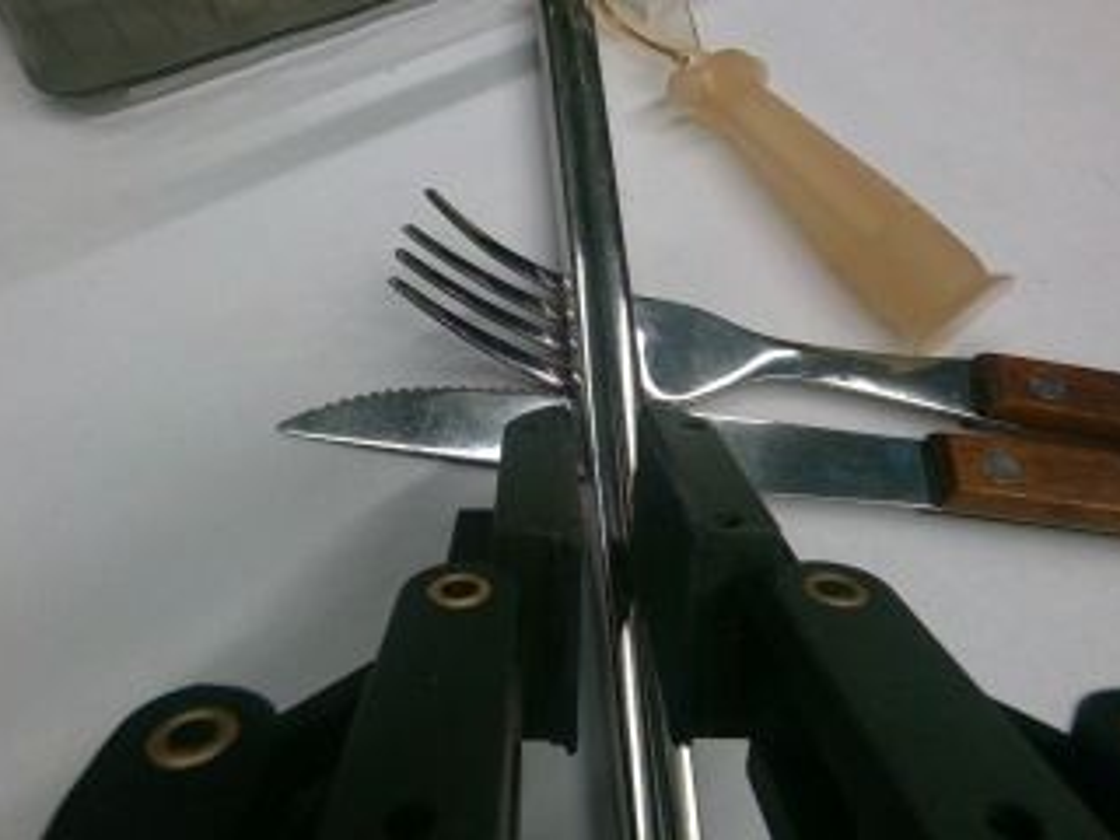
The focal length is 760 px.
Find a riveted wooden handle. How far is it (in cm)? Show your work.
Position in the image: (1037, 481)
Edges: (1096, 531), (1105, 451)
Size in the image = sqrt((1105 - 1096)**2 + (531 - 451)**2) = 81 px
Actual size ~ 1.4 cm
Depth = focal length * actual size / size in the image = 760 * 1.4 / 81 = 13.1 cm
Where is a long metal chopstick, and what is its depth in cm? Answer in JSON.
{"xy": [656, 785], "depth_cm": 8.7}
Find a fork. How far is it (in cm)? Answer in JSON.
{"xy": [701, 358], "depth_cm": 13.6}
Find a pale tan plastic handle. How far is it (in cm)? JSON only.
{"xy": [915, 271], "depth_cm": 13.7}
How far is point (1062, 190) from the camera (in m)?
0.176
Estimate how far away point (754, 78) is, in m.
0.164
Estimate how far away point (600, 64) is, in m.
0.177
